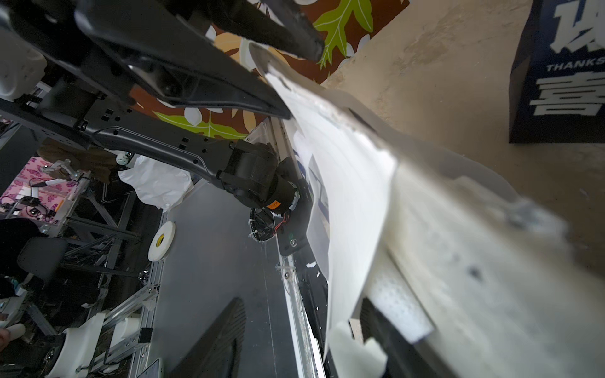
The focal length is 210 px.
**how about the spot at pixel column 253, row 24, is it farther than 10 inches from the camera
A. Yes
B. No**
B. No

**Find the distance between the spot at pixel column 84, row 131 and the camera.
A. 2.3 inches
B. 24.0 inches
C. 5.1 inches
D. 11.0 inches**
D. 11.0 inches

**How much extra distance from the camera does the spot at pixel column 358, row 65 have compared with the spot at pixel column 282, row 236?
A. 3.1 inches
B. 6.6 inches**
A. 3.1 inches

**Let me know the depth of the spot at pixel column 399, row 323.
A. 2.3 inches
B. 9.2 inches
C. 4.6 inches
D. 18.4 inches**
A. 2.3 inches

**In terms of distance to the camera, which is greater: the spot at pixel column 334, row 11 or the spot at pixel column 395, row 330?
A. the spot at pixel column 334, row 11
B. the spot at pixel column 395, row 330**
A. the spot at pixel column 334, row 11

